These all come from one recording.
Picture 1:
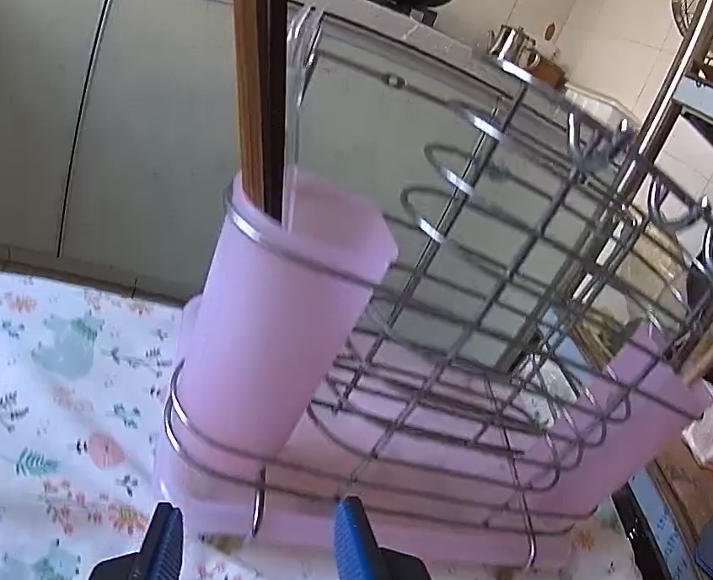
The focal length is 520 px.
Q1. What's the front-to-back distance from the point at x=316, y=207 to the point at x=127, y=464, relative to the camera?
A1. About 4.2 cm further away.

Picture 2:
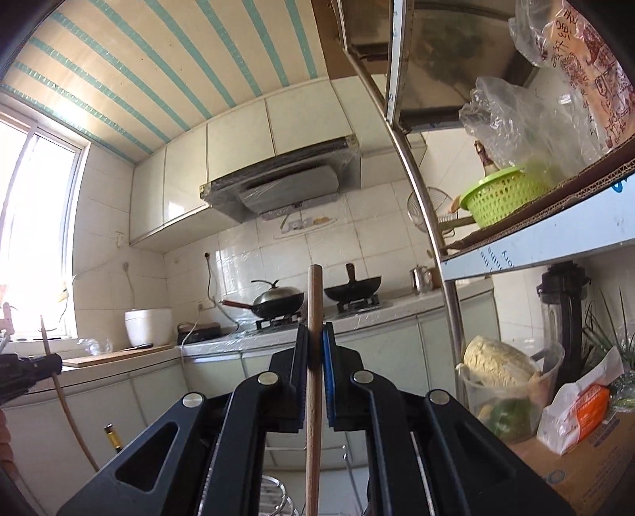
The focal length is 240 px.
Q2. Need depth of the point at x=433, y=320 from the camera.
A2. Roughly 90.4 cm.

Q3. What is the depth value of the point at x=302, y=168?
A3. About 125.7 cm.

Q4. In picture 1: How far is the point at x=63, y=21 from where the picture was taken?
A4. About 77.3 cm.

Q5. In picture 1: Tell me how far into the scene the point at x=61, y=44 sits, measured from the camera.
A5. Around 79.6 cm.

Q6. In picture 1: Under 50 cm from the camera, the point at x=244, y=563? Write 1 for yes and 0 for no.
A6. 1

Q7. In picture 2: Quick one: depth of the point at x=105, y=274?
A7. About 117.3 cm from the camera.

